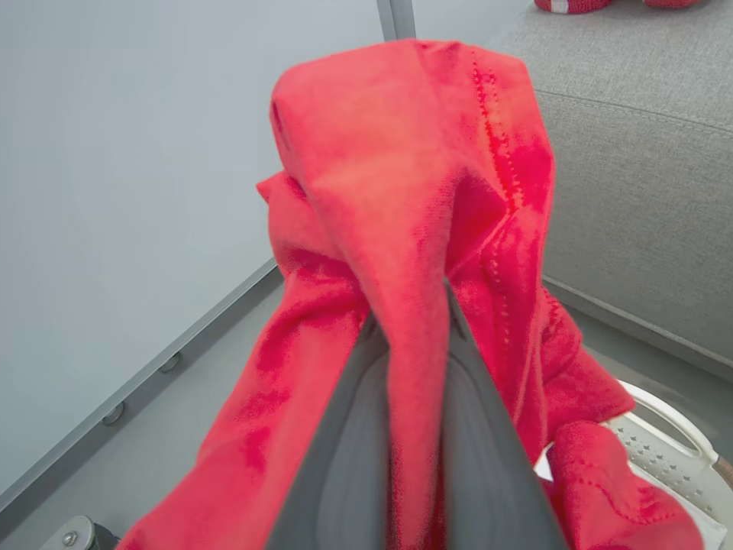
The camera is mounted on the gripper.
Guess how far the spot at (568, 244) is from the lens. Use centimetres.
Maybe 37.3 cm.
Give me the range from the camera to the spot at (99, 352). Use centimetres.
Roughly 49.9 cm from the viewpoint.
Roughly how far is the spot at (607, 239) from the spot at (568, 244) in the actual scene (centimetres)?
Roughly 4.4 cm in a straight line.
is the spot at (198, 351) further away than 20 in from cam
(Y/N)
Y
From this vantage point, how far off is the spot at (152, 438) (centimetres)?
The depth is 57.2 cm.
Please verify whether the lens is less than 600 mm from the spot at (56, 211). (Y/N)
Y
